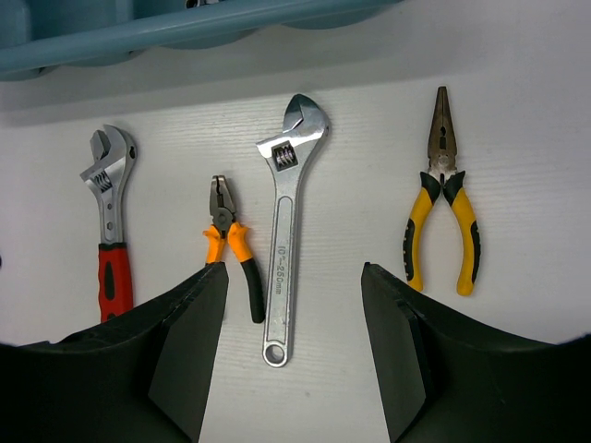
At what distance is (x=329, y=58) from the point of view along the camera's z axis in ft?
1.046

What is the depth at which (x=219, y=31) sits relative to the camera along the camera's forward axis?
0.846 ft

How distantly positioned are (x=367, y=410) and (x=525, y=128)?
26.5 centimetres

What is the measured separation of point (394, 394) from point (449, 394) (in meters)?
0.042

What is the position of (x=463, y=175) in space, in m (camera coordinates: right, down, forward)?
(0.133, -0.034, 0.282)

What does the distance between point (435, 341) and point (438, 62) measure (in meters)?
0.284

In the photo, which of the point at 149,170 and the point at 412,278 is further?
the point at 149,170

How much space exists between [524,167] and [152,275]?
350 mm

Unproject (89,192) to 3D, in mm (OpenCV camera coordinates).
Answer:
(-223, -30, 396)

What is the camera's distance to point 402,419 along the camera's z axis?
0.094 meters

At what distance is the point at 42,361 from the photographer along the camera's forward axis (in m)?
0.045

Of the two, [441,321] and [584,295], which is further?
[584,295]

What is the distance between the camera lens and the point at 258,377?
0.343 metres

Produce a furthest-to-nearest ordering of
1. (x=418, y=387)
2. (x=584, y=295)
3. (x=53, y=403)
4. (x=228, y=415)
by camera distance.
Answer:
(x=228, y=415), (x=584, y=295), (x=418, y=387), (x=53, y=403)

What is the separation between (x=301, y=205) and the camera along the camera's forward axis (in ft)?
1.077

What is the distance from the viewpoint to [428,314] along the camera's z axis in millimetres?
89

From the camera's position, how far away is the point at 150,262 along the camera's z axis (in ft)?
1.231
